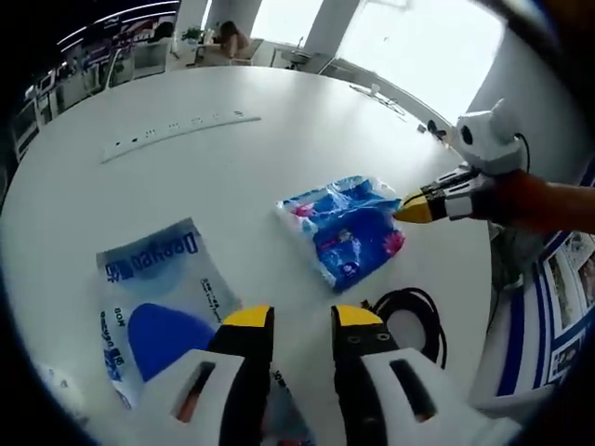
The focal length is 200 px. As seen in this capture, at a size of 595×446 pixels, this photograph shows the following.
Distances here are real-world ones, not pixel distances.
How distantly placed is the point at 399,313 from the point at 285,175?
0.682 feet

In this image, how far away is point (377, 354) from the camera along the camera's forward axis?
6.3 cm

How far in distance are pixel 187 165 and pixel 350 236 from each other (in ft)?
0.671

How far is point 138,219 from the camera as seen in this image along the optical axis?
141mm

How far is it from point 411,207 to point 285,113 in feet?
1.045

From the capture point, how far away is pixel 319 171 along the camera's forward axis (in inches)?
10.61

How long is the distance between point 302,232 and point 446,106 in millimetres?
2300

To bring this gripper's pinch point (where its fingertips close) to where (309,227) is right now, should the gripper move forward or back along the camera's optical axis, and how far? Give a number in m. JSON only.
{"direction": "forward", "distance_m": 0.043}

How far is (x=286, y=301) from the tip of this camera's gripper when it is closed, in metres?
0.029

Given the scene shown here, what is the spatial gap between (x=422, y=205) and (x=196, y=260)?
0.222 m

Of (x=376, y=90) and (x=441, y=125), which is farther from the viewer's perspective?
(x=441, y=125)

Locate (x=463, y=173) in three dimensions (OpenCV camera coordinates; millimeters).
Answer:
(197, -59, 176)

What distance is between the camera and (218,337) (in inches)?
2.68

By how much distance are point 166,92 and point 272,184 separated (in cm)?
43.9

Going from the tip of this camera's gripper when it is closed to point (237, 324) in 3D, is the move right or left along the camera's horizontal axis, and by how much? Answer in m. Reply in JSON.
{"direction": "left", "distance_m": 0.029}

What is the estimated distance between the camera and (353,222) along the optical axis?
0.623ft

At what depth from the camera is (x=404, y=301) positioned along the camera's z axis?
172 millimetres

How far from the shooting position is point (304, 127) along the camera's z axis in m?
0.350

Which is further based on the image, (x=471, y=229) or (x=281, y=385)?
(x=471, y=229)

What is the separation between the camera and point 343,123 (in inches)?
17.46

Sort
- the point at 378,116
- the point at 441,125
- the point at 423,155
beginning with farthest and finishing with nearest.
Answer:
the point at 441,125
the point at 378,116
the point at 423,155

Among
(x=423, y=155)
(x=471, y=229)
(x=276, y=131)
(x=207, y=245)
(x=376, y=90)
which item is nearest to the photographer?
(x=207, y=245)

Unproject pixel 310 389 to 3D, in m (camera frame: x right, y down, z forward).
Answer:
(0.006, 0.125, 0.105)

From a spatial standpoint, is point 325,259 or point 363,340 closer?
point 363,340

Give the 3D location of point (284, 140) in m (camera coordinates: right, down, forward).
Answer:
(-0.030, -0.129, 0.295)

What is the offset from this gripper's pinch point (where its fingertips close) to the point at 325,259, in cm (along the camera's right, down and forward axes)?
(2.1, -1.8, 3.7)

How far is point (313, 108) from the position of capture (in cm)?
45.1
